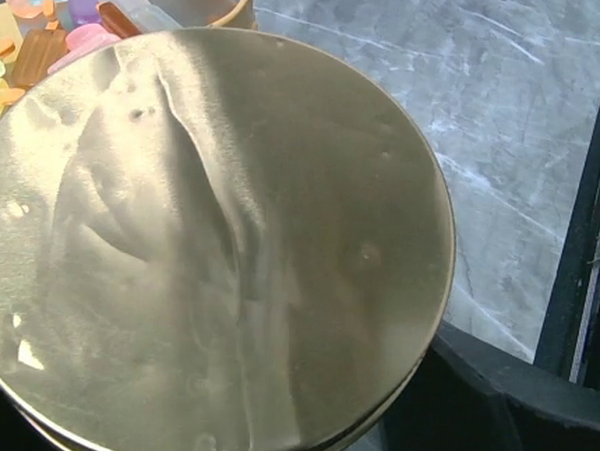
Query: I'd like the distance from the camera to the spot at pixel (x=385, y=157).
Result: about 93 mm
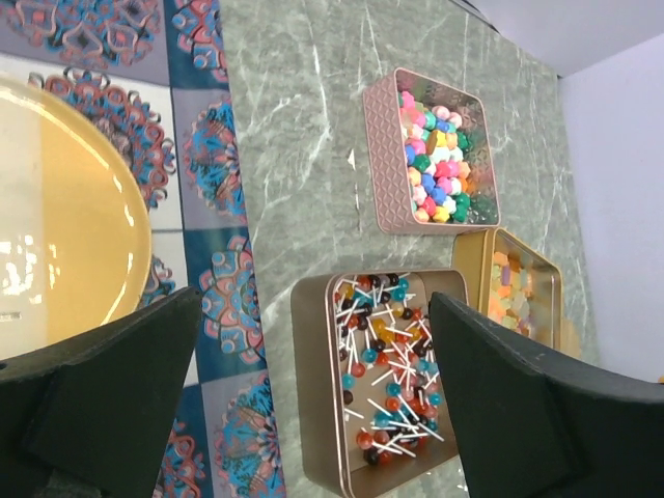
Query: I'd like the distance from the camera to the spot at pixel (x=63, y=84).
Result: about 275 mm
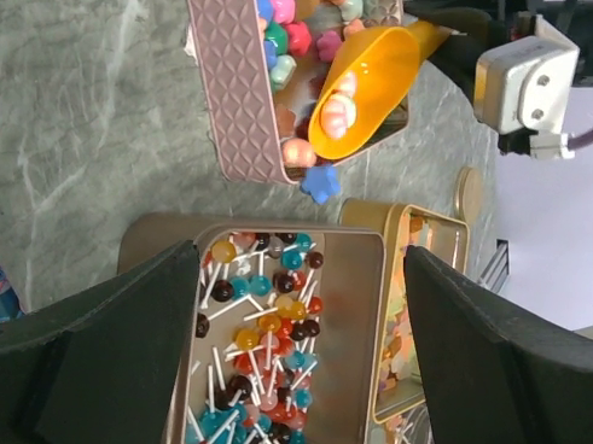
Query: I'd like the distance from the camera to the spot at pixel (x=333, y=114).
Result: about 293 mm
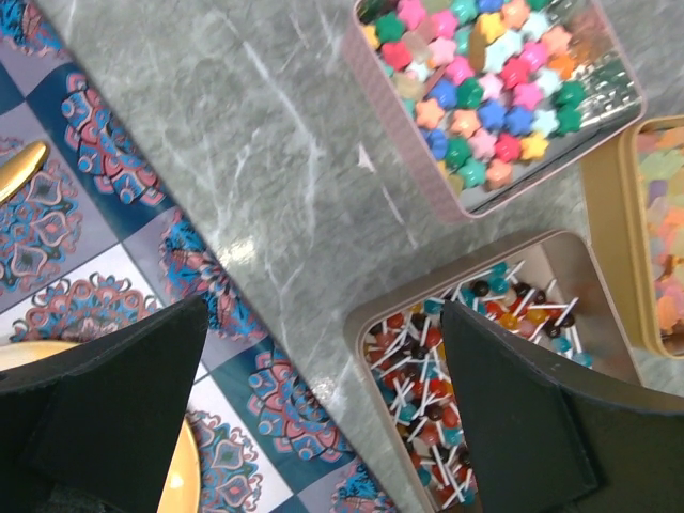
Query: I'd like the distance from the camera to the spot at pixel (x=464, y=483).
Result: about 329 mm
